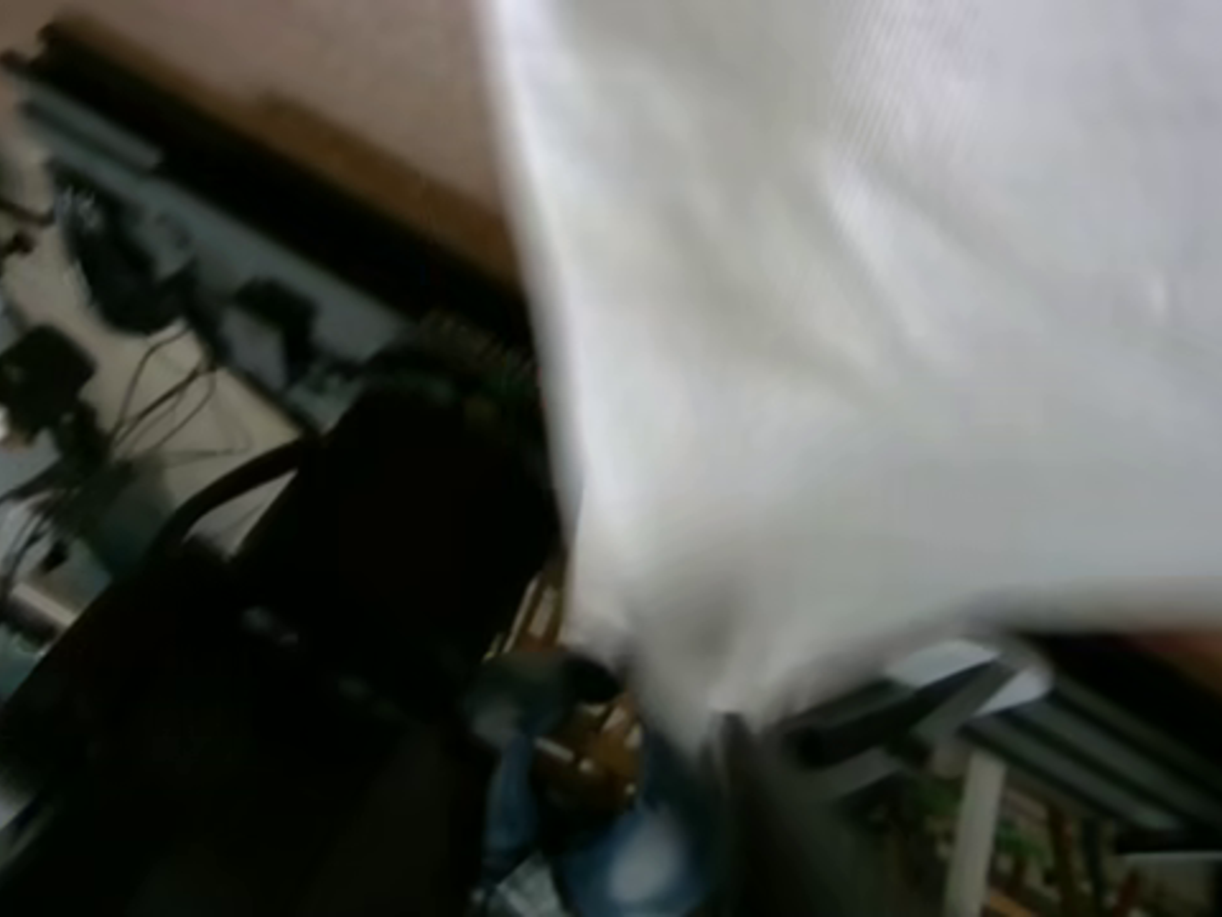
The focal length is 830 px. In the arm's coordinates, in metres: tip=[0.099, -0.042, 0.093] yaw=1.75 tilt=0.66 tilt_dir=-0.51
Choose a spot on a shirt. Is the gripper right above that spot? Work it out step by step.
Shirt: pixel (917, 304)
Spot straight below the gripper: (821, 254)
Error right in the image ≈ 0.019 m
Error up in the image ≈ -0.004 m
Image right, in the arm's axes = (cos(yaw), sin(yaw)) = (cos(1.75), sin(1.75)) = (-0.178, 0.984)
Image up, in the arm's axes = (-sin(yaw), cos(yaw)) = (-0.984, -0.178)
Move = error right × image right + error up × image up = 0.019 × (-0.178, 0.984) + (-0.004) × (-0.984, -0.178) = (0.001, 0.019) m
Goal = tip + move = (0.099, -0.042) + (0.001, 0.019) = (0.100, -0.023) m
Length of the move = √(0.001² + 0.019²) = 0.019 m
Lined up (within 0.02 m)? 0.019 < 0.02, so yes
